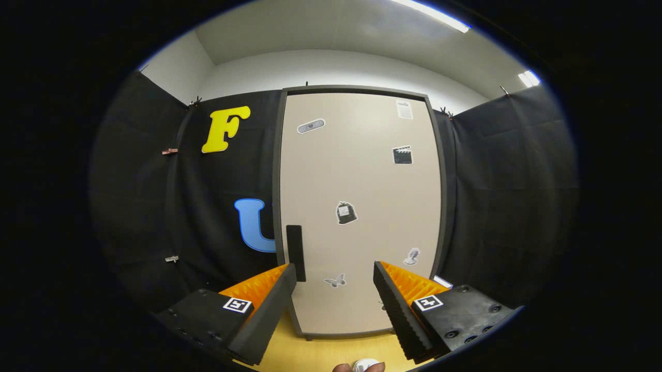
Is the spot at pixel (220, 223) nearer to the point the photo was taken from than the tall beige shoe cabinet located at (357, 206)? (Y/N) N
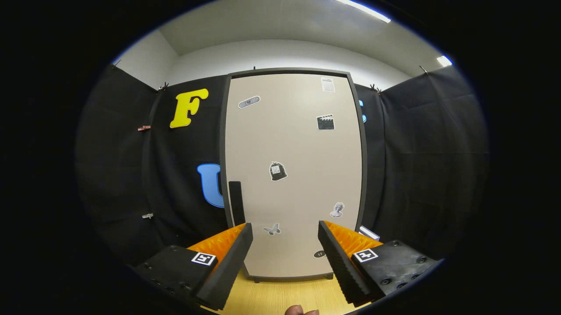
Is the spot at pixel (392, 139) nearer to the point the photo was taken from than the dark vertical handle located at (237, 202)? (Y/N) N
